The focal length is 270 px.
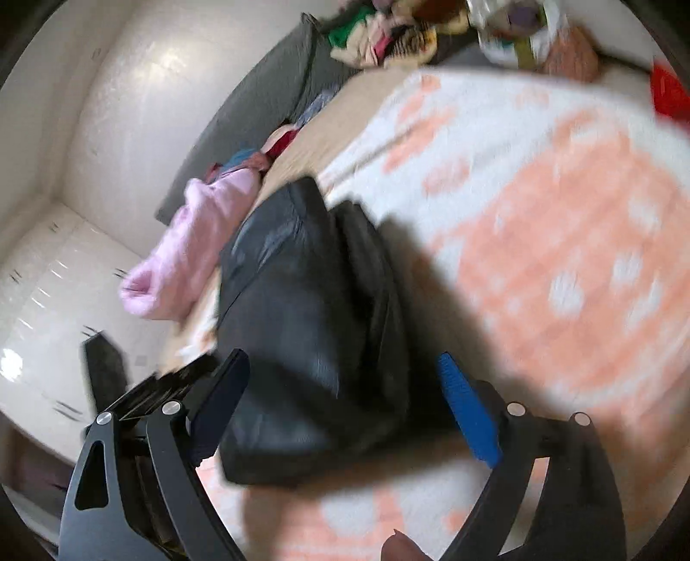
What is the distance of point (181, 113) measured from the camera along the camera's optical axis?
1.579 m

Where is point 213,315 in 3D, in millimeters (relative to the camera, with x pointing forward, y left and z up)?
(659, 354, -82)

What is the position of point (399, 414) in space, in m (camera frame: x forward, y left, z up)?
(0.135, -0.032, -0.073)

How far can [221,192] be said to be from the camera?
1105mm

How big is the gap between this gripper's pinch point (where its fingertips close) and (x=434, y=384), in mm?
85

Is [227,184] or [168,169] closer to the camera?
[227,184]

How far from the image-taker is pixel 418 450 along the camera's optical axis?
153 mm

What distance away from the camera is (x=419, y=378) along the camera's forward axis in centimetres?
18.3

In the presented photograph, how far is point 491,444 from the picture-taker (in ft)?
0.199

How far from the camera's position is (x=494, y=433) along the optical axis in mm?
61

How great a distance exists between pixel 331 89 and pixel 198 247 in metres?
1.347

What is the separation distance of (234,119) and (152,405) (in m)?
2.101

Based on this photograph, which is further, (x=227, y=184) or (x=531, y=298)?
(x=227, y=184)

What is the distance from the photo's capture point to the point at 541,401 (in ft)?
0.365

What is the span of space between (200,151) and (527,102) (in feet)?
7.401

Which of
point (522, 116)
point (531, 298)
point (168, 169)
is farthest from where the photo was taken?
point (168, 169)

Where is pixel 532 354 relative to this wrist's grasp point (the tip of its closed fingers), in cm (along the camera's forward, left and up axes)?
(0.0, -11.6, -0.6)

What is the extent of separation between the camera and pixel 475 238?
0.659 ft

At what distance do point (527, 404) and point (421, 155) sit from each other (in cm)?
32.2

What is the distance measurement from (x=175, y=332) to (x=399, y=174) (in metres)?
1.571

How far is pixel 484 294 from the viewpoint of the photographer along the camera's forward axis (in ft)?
0.571

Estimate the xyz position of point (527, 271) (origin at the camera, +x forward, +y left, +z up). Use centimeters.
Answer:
(15.3, -13.0, 0.9)

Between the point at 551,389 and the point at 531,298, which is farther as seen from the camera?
the point at 531,298

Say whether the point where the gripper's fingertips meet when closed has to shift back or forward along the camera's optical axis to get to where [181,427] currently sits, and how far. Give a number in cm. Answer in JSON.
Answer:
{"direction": "back", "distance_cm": 6.4}

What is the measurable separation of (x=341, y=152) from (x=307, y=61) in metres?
1.451

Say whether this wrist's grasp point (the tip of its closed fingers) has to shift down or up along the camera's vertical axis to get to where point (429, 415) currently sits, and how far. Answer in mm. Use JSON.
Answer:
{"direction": "down", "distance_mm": 55}

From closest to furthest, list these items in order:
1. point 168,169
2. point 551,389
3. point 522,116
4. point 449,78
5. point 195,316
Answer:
1. point 551,389
2. point 522,116
3. point 449,78
4. point 195,316
5. point 168,169
